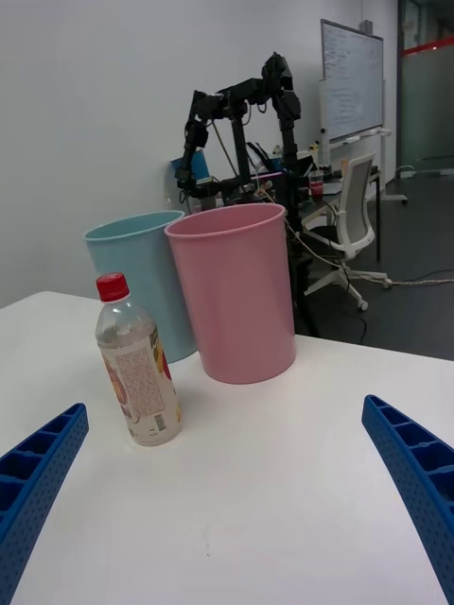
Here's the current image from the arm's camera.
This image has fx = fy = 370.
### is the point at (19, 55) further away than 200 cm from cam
nope

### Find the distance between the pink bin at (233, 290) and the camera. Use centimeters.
I'd estimate 46.4 cm.

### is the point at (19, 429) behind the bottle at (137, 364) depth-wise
yep

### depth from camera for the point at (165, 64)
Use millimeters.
I'd estimate 2045 mm.

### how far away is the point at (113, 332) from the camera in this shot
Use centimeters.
Approximately 38.9 cm.

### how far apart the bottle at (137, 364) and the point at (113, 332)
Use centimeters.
Somewhere around 4.5 cm.

